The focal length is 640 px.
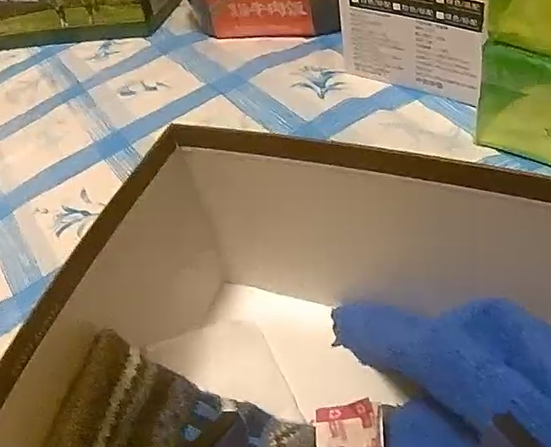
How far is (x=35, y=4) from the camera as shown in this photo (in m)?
0.63

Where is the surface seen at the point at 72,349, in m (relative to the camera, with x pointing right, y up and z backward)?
(-0.085, -0.050, -0.250)

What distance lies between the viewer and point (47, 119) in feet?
1.81

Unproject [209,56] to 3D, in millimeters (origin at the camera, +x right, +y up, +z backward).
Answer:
(-64, 156, -579)

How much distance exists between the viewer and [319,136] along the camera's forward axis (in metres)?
0.46

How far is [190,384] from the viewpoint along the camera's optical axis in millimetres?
280

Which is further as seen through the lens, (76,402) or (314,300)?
(314,300)

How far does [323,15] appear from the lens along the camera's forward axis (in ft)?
1.82

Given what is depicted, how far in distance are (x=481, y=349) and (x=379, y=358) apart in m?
0.09

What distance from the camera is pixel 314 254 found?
1.051 ft

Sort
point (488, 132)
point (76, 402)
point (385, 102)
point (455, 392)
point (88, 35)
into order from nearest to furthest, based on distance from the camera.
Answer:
point (455, 392) → point (76, 402) → point (488, 132) → point (385, 102) → point (88, 35)

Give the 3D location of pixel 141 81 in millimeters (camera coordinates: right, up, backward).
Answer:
(-125, 131, -566)

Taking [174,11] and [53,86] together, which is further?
[174,11]

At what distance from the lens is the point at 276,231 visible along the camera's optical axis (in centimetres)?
31.9

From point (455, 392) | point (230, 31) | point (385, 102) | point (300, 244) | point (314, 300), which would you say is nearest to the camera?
point (455, 392)

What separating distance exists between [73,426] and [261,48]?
1.359ft

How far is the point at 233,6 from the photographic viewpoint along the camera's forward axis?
0.57m

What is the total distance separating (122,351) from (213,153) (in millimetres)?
100

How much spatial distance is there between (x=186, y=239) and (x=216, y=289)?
0.05 meters

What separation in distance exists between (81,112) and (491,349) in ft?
1.46

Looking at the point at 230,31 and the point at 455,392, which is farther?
the point at 230,31

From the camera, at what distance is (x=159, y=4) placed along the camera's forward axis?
0.64 m

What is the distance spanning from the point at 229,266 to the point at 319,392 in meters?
0.09
